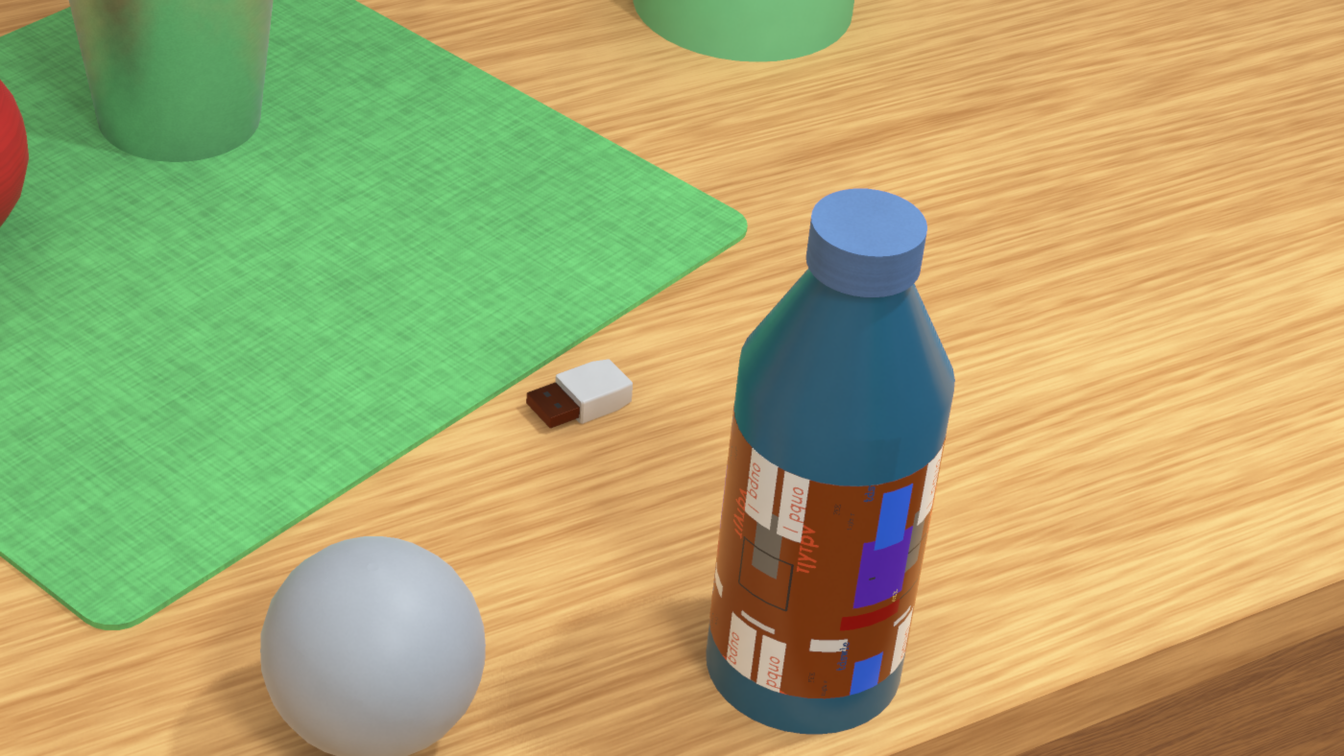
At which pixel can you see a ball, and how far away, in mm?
[372, 648], 657 mm

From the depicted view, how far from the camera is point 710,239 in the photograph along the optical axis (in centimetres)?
89.9

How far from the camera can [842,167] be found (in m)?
0.945

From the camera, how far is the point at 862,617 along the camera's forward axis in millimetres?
690

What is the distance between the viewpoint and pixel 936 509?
0.797 metres

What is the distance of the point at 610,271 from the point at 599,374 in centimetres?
6.8

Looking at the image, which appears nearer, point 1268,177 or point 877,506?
point 877,506

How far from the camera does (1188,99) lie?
100.1 centimetres

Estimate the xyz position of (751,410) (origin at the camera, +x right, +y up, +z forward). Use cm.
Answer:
(2.1, -0.9, 66.1)

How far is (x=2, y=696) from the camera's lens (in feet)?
2.315

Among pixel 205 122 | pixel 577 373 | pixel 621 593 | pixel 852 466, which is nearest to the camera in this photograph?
pixel 852 466

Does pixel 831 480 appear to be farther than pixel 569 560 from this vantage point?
No

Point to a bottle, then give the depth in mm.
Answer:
(831, 477), 655 mm

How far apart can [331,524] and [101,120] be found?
226mm

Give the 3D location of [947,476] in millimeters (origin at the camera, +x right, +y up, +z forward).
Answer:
(90, -32, 810)

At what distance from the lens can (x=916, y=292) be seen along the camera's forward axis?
65.1 cm

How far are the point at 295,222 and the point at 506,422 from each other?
0.130 meters

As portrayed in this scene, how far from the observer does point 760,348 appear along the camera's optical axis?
0.659 metres

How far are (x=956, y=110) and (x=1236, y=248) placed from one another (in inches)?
5.01
